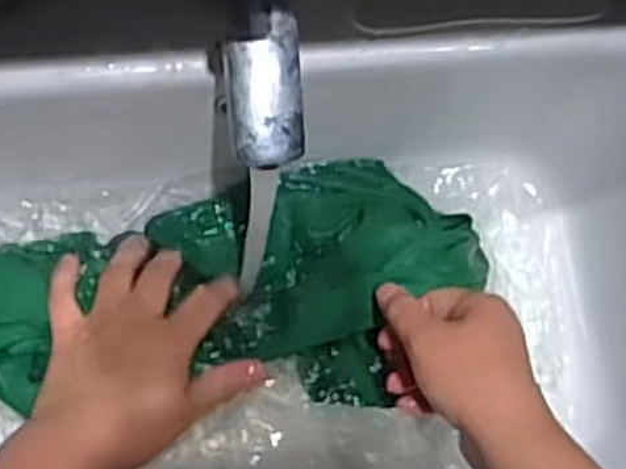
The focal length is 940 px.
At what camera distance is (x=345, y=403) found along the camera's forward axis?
60.1cm

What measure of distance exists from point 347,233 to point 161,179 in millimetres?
124

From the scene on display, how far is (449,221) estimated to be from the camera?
606 mm

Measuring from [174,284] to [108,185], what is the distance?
0.264 ft

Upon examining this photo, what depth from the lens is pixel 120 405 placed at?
48.0cm

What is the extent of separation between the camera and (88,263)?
0.57m

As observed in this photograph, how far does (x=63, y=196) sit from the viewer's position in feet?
1.94

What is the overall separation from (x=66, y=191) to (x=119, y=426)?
7.22 inches

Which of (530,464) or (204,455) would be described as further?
(204,455)

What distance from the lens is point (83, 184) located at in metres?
0.59

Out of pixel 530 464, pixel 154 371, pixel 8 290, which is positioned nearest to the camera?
pixel 530 464

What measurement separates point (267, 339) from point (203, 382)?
0.234 ft

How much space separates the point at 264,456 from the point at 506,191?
0.23 m

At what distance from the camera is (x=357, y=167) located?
59.5 cm

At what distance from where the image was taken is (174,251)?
1.898 feet

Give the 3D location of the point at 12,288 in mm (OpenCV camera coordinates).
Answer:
(-180, 32, 561)

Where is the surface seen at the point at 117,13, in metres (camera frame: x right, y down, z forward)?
(-0.098, -0.110, 0.468)

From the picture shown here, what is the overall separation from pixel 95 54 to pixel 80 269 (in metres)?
0.14

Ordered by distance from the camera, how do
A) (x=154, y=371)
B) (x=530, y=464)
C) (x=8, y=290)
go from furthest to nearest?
1. (x=8, y=290)
2. (x=154, y=371)
3. (x=530, y=464)

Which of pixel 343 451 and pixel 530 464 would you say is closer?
pixel 530 464

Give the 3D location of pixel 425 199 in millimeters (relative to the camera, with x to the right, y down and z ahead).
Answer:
(73, -23, 614)

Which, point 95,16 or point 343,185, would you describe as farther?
point 343,185

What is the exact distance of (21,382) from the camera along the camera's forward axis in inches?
21.67
